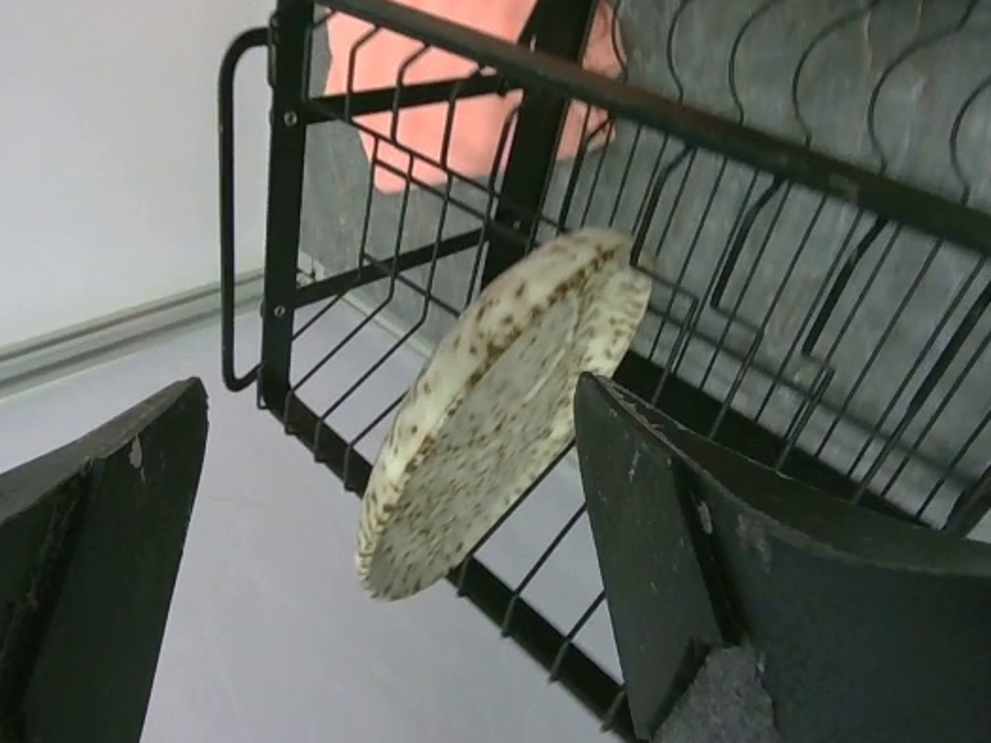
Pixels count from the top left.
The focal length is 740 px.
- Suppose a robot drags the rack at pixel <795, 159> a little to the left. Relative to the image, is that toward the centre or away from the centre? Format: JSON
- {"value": "toward the centre"}
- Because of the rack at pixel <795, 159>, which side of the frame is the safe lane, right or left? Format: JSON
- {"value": "left"}
